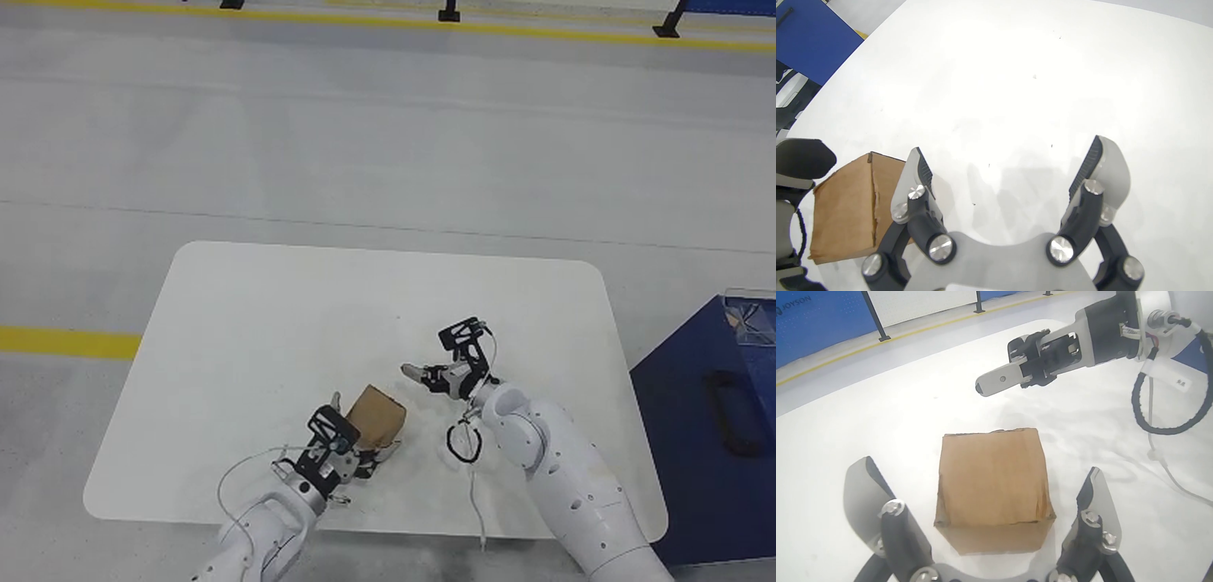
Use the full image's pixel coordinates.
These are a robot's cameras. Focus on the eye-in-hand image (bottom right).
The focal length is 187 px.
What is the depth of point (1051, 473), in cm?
22.9
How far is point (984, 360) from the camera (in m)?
0.427
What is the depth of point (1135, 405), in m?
0.149
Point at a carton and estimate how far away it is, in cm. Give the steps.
Pixel: (992, 483)
Edge pixels: (937, 497), (1048, 488)
Size in the image = sqrt((1048 - 937)^2 + (497 - 488)^2) = 111 px
Physical size: about 7.6 cm
Distance from the camera = focal length * physical size / size in the image = 187 * 7.6 / 111 = 12.8 cm
